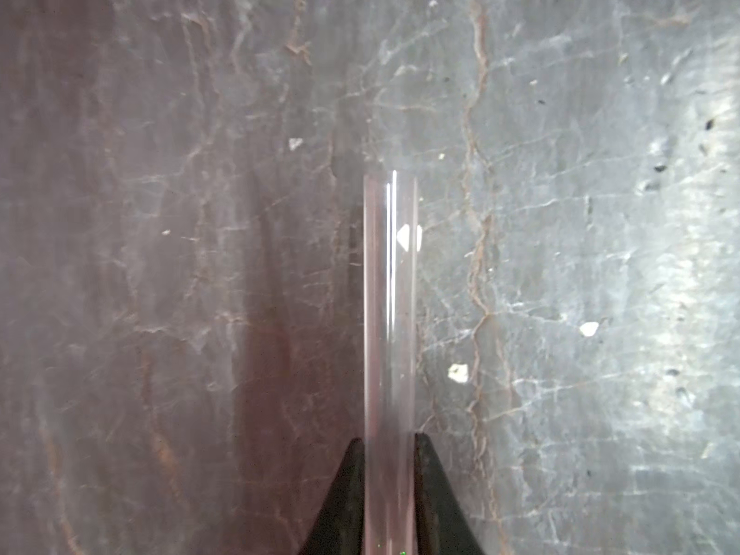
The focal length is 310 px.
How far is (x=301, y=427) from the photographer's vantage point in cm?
13.8

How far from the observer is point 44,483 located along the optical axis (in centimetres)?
21.8

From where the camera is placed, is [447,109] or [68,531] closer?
[447,109]

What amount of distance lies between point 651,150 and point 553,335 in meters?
0.058

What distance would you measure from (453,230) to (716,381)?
8.6cm

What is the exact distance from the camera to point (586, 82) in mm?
89

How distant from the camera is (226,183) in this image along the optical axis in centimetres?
14.2

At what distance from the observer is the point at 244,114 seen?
0.444ft

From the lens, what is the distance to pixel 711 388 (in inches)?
3.27

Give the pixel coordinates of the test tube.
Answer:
[389, 312]

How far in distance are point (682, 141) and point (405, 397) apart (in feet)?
0.371

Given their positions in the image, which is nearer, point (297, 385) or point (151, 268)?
point (297, 385)

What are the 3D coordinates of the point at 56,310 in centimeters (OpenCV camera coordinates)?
(-18.3, 1.8, 19.7)

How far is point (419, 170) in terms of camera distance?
0.359 feet

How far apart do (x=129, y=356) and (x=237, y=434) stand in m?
0.076

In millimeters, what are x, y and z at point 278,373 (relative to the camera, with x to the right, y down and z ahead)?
(-40, 39, 140)

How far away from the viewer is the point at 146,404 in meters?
0.174

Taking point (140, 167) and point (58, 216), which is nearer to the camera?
point (140, 167)
